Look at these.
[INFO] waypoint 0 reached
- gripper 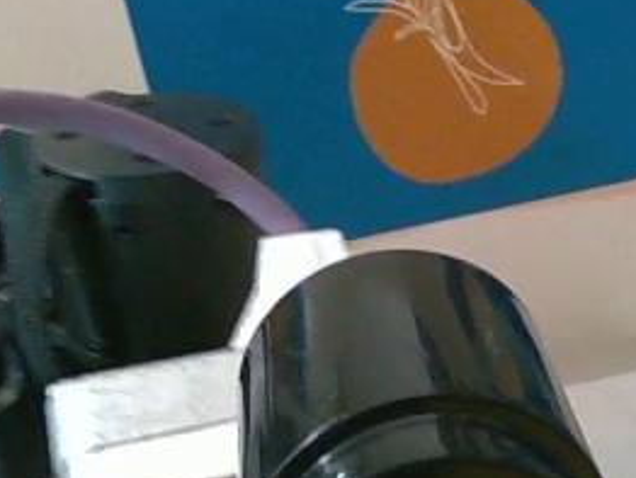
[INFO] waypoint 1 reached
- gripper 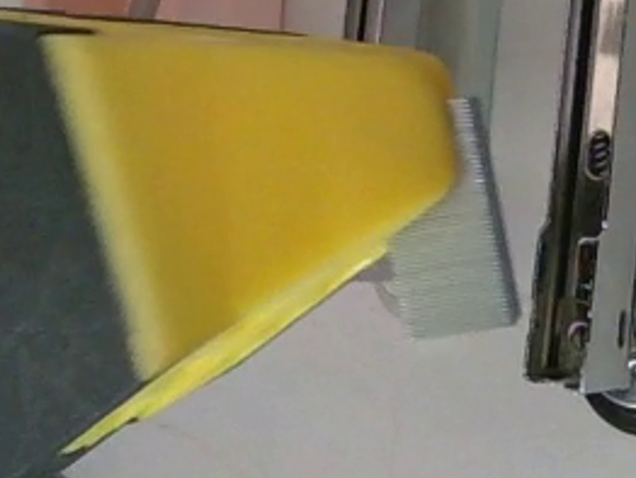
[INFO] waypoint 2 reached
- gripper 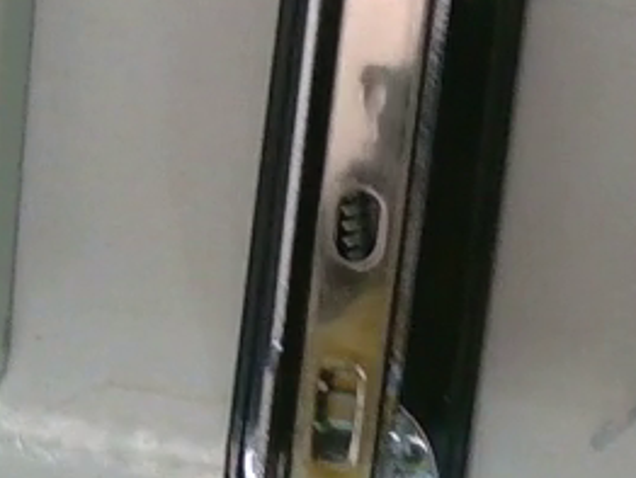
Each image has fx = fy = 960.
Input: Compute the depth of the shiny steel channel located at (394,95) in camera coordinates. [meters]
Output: About 0.110 m
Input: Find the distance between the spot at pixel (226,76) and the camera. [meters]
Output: About 0.143 m
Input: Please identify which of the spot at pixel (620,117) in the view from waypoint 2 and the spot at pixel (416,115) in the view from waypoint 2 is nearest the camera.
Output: The spot at pixel (416,115) in the view from waypoint 2
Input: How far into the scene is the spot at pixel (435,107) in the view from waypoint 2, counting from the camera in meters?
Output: About 0.112 m
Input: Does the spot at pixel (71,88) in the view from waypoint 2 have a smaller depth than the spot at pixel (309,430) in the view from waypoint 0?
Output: No
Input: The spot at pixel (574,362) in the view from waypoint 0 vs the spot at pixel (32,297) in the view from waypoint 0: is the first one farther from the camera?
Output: Yes
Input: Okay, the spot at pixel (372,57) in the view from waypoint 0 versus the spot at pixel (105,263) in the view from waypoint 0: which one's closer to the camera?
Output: The spot at pixel (105,263) in the view from waypoint 0
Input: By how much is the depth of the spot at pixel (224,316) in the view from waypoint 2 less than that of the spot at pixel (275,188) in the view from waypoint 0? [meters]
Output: 0.587 m
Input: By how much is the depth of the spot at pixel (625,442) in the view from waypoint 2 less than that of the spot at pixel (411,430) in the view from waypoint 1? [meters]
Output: 0.135 m
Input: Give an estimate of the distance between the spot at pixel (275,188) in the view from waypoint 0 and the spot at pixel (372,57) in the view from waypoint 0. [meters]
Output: About 0.124 m
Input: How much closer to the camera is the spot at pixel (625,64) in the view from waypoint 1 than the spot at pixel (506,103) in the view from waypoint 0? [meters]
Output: 0.542 m
